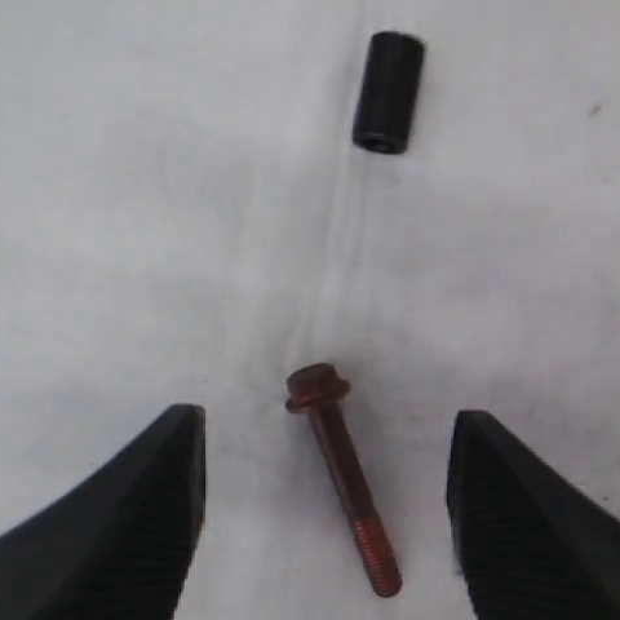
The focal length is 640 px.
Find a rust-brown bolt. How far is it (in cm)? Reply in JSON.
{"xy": [317, 388], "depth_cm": 18.0}
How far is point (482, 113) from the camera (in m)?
0.21
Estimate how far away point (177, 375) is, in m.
0.20
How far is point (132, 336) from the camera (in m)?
0.19
